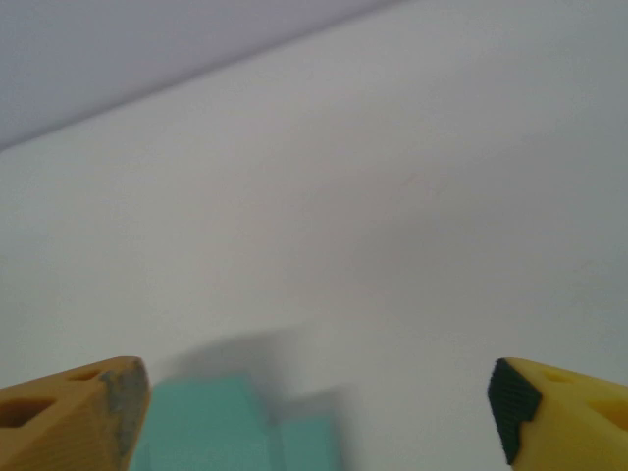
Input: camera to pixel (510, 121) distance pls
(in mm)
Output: The distance from the camera to pixel (510, 121) is 302 mm.
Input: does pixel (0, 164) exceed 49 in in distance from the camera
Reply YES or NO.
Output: NO
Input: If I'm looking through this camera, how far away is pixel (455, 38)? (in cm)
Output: From the lens, pixel (455, 38) is about 36.5 cm away.
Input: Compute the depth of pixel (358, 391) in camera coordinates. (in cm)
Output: Along the camera's viewing axis, pixel (358, 391) is 24.4 cm out.
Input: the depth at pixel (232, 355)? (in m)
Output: The camera is separated from pixel (232, 355) by 0.283 m.
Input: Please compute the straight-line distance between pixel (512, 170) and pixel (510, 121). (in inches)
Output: Between pixel (512, 170) and pixel (510, 121), the distance is 1.9 in.
